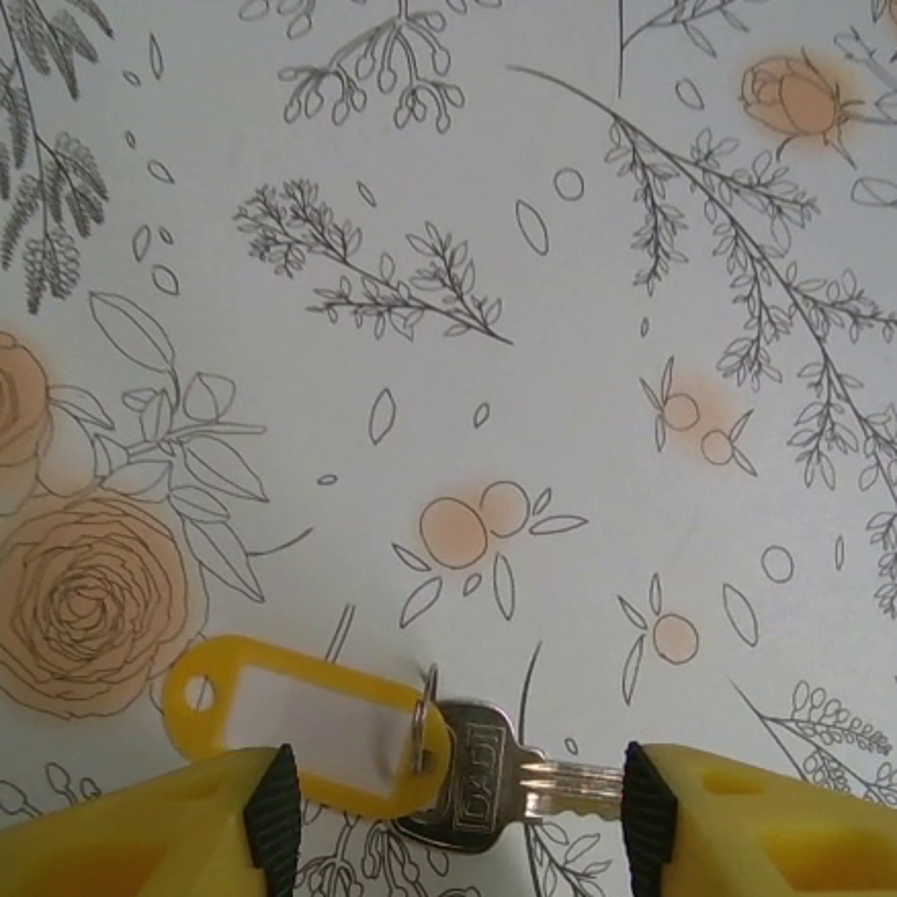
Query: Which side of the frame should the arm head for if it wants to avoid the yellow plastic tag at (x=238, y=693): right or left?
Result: right
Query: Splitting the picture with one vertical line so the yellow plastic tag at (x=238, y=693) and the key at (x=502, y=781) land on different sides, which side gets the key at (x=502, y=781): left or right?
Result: right
